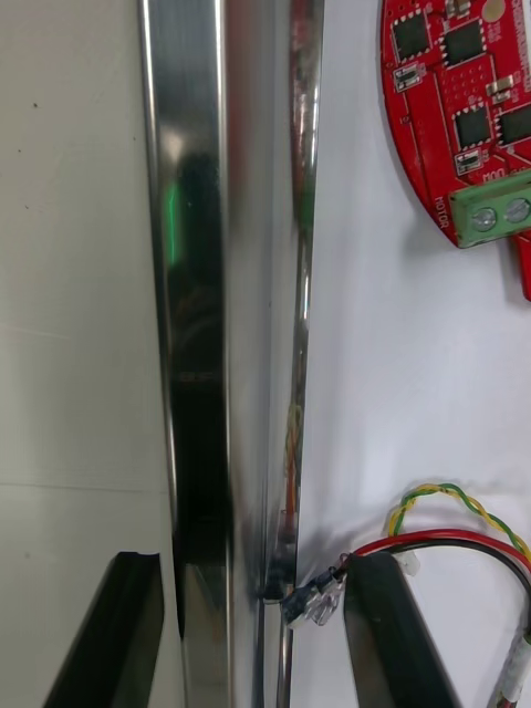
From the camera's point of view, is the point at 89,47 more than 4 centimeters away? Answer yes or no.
yes

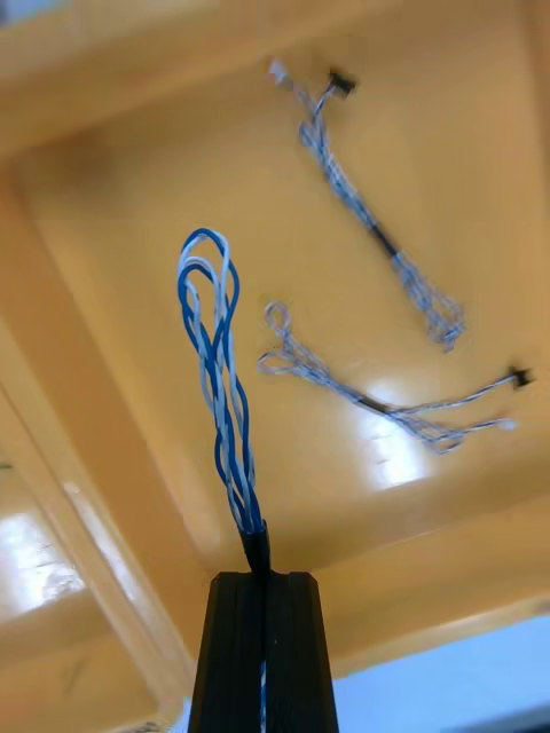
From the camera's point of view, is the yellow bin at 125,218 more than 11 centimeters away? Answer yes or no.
yes

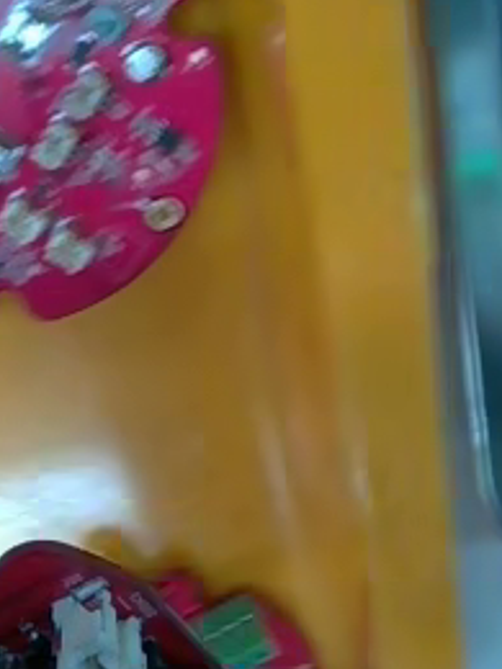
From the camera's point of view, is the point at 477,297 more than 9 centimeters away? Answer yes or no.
yes

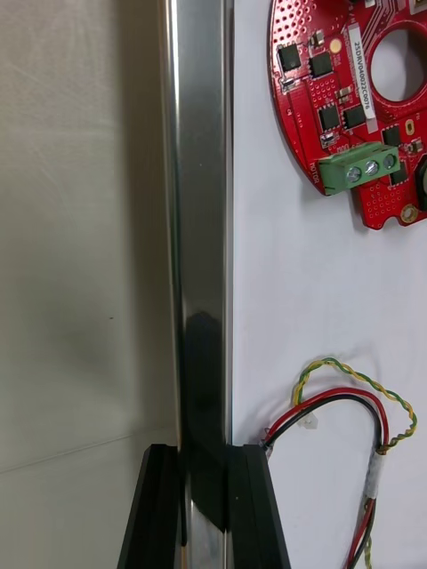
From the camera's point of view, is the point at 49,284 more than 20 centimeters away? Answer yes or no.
no

